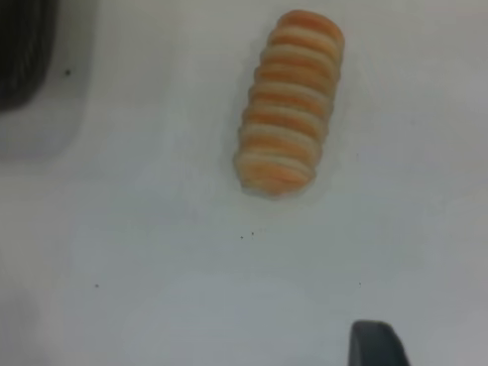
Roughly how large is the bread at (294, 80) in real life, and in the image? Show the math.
Actual size ≈ 14.2 cm
Edges: (269, 194), (309, 12)
Apparent size = √((309 − 269)² + (194 − 12)²) = 186 px
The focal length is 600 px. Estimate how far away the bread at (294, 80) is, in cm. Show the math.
Distance = focal length × actual size / apparent size = 600 × 14.2 / 186 = 45.8 cm
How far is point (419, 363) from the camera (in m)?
0.43
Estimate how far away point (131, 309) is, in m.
0.43
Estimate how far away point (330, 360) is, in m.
0.43
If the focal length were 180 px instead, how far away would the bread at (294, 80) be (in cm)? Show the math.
Distance = focal length × actual size / apparent size = 180 × 14.2 / 186 = 13.7 cm
